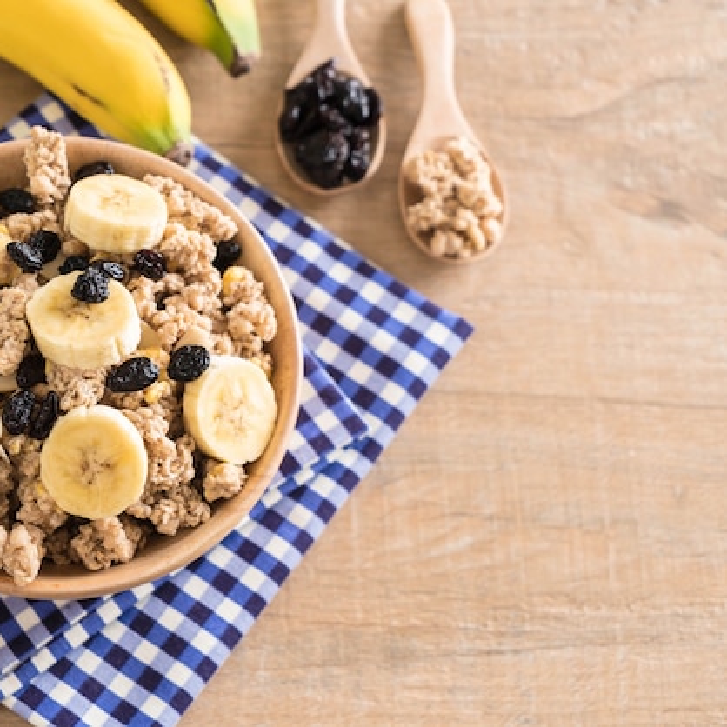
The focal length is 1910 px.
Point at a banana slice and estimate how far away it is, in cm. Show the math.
Location: (94, 461)
Edges: (93, 406), (96, 519)
Size in the image = √((96 − 93)² + (519 − 406)²) = 113 px
Physical size ≈ 3.3 cm
Depth = focal length × physical size ÷ size in the image = 1910 × 3.3 ÷ 113 = 55.8 cm
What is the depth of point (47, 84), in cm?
67.3
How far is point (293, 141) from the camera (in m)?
0.68
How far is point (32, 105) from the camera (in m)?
0.68
